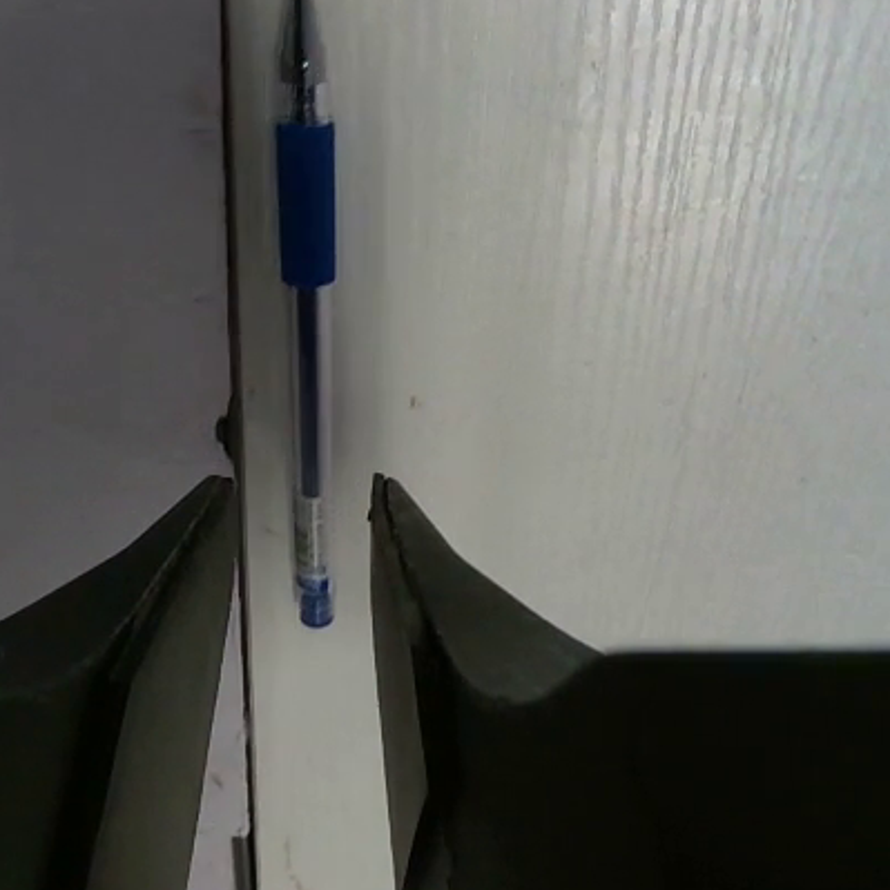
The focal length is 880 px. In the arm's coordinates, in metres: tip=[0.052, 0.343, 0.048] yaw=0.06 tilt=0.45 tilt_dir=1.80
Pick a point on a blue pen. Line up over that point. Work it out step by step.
Blue pen: pixel (308, 300)
Where the gripper would land: (321, 407)
Offset right in the picture ≈ -0.002 m
Offset up in the picture ≈ 0.024 m
Picture right, in the arm's axes = (cos(yaw), sin(yaw)) = (cos(0.06), sin(0.06)) = (0.998, 0.060)
Picture up, in the arm's axes = (-sin(yaw), cos(yaw)) = (-0.060, 0.998)
Move = offset right × picture right + offset up × picture up = -0.002 × (0.998, 0.060) + 0.024 × (-0.060, 0.998) = (-0.003, 0.024) m
Target = tip + move = (0.052, 0.343) + (-0.003, 0.024) = (0.049, 0.367) m
Length of the move = √((-0.003)² + 0.024²) = 0.024 m
Lined up to begin with (within 0.02 m)? 0.024 ≥ 0.02, so no
